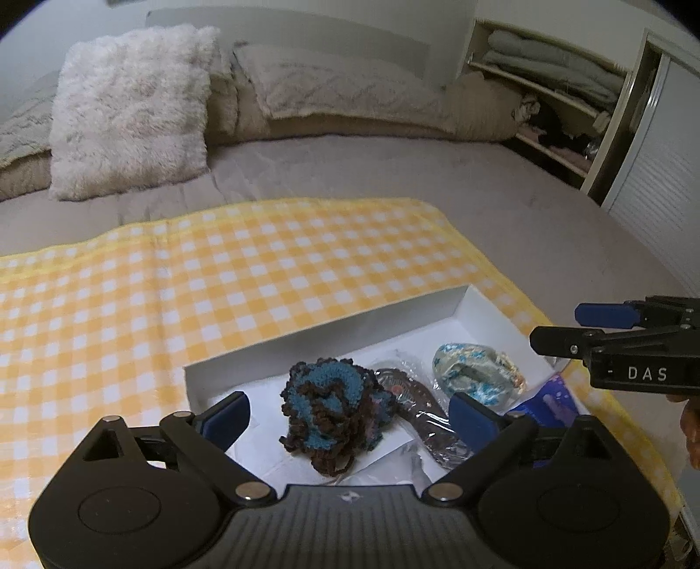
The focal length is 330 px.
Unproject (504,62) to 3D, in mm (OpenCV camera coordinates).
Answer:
(721, -1194, 1029)

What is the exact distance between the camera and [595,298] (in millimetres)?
518

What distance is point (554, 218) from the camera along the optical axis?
0.749m

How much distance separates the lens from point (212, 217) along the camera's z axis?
448 millimetres

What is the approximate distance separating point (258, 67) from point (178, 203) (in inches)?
21.18

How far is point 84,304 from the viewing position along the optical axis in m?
0.299

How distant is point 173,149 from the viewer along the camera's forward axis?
0.484 m

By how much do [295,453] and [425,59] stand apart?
158.5 centimetres

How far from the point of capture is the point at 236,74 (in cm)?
67.3

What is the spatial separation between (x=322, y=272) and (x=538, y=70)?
55.39 inches

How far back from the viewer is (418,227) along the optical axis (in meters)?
0.545

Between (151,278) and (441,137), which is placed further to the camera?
(441,137)

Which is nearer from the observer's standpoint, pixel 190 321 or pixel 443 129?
pixel 190 321

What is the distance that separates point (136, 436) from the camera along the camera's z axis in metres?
0.080

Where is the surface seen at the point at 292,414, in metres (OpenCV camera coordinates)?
(-0.040, 0.067, 0.222)

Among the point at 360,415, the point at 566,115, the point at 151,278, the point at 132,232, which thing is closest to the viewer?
the point at 360,415

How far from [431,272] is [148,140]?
0.550m

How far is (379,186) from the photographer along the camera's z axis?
2.094 ft

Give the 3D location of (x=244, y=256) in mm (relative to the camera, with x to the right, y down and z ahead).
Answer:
(-136, -82, 405)

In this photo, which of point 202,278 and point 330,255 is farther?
point 330,255

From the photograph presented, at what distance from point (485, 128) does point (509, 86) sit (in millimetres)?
421

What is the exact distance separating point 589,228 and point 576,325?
57.9cm

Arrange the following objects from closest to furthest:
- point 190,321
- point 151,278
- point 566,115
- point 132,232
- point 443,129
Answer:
1. point 190,321
2. point 151,278
3. point 132,232
4. point 443,129
5. point 566,115
